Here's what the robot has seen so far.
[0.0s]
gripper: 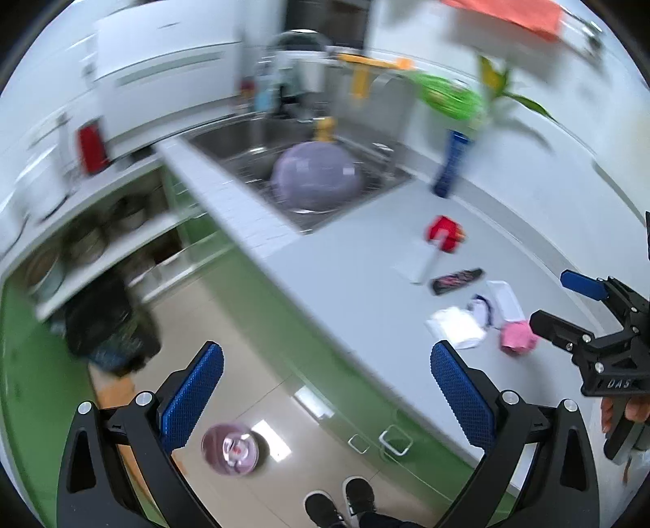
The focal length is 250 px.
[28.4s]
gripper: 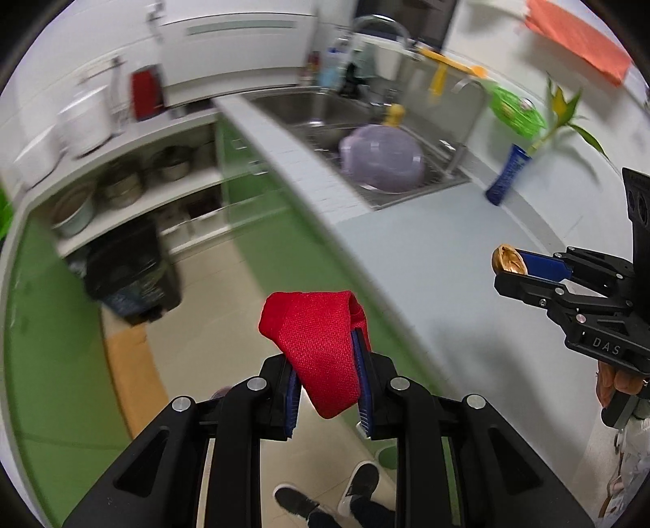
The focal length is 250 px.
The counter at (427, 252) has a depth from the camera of 39 cm.
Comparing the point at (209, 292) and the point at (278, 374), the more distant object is the point at (209, 292).
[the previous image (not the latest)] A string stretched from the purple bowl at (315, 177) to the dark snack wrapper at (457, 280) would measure 35 cm.
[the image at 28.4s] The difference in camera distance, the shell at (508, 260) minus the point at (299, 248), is -40 cm.
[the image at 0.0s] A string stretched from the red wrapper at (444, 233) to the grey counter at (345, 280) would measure 21 cm.
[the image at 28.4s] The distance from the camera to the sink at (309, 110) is 89 cm.
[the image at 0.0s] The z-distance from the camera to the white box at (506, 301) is 36 cm.
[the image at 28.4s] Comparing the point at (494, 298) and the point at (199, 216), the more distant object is the point at (199, 216).
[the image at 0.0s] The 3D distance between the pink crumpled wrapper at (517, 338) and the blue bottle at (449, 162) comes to 43 cm.
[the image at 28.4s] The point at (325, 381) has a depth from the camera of 8 cm.
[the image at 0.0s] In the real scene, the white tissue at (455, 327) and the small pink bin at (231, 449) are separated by 96 cm, point to point.
